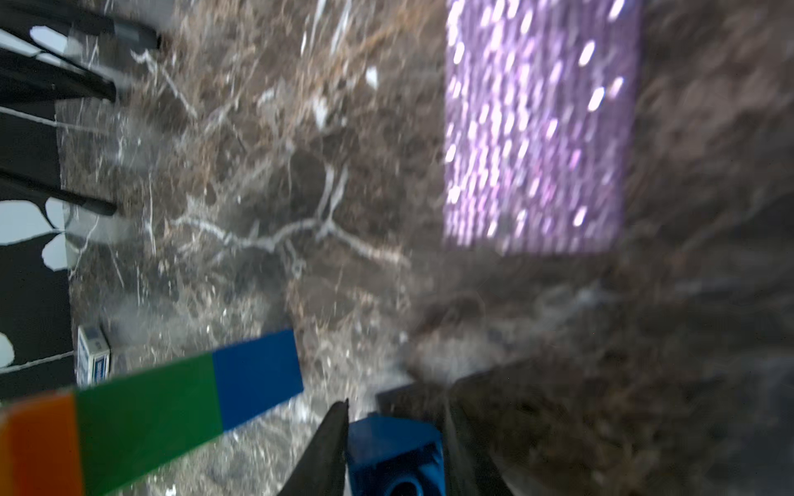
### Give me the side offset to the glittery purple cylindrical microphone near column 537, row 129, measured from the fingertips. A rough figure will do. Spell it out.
right: forty millimetres

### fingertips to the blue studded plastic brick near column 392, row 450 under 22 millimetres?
yes

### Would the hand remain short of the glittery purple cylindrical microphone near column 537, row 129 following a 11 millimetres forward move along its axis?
yes

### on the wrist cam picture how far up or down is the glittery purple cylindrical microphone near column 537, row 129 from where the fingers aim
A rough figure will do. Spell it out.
up: eighty-two millimetres

